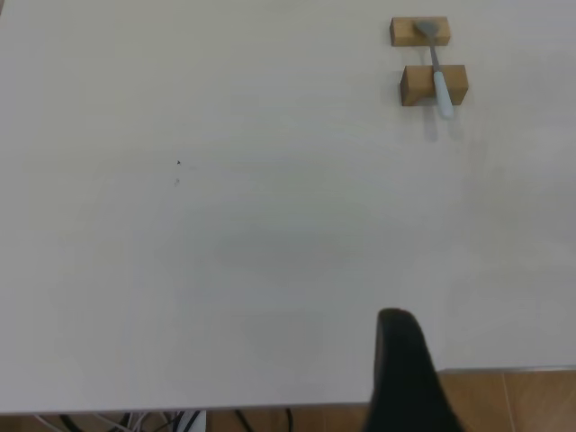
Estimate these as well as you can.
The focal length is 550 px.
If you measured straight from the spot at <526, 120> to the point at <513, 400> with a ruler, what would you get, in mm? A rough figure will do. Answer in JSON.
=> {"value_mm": 936}
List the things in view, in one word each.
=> Table, blocks, spoon, cables, floor, gripper
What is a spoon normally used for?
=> It is used for scooping, stirring or eating food.
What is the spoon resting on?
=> Two wooden blocks
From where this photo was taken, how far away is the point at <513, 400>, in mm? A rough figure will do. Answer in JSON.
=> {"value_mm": 1299}
